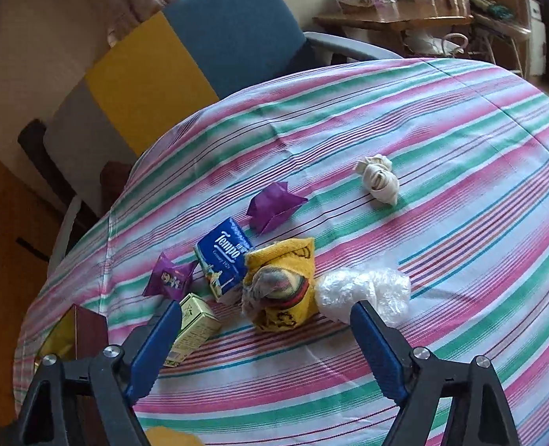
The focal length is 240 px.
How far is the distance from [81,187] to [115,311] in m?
0.88

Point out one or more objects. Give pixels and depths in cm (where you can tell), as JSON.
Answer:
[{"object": "green carton", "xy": [192, 329], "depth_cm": 18.5}, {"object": "crumpled clear plastic bag", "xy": [365, 290]}, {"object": "knotted cream cloth", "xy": [379, 184], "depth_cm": 20.0}, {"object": "blue Tempo tissue pack", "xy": [225, 262], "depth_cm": 21.4}]

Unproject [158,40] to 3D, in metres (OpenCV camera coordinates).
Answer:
(-0.380, -0.622, 0.571)

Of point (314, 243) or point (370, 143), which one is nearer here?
point (314, 243)

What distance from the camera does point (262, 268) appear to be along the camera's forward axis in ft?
0.53

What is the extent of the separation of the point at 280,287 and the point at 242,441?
0.14 meters

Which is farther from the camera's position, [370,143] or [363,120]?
[363,120]

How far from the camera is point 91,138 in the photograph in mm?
704

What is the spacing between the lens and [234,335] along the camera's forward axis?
197mm

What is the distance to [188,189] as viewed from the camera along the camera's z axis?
341mm

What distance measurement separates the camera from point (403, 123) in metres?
0.26

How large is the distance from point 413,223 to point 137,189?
41.3 cm

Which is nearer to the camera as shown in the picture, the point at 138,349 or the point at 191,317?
the point at 138,349

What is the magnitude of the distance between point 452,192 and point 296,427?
246 mm

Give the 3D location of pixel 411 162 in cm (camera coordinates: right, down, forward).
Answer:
(14.8, -6.7, 22.6)

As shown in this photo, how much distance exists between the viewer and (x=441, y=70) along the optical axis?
0.964 ft

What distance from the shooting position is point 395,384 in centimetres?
6.0

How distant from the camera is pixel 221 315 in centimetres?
21.5
